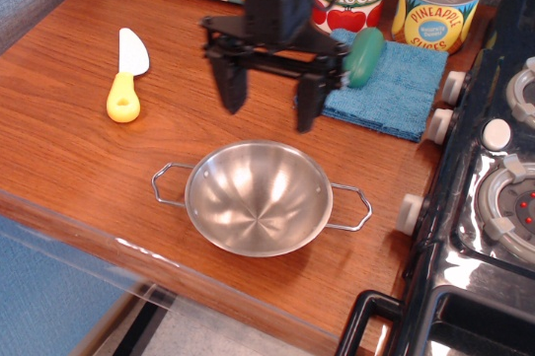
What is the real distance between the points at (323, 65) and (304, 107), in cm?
3.1
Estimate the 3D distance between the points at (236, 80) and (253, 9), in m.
0.07
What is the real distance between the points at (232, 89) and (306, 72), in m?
0.06
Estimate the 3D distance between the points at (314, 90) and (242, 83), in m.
0.07
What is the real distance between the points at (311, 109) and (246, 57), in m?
0.06
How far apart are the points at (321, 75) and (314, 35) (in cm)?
2.8
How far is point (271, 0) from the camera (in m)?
0.35
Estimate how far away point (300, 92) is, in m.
0.38
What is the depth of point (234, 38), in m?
0.41
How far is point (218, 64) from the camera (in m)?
0.40
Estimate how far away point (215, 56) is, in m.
0.40
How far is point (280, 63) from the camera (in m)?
0.39
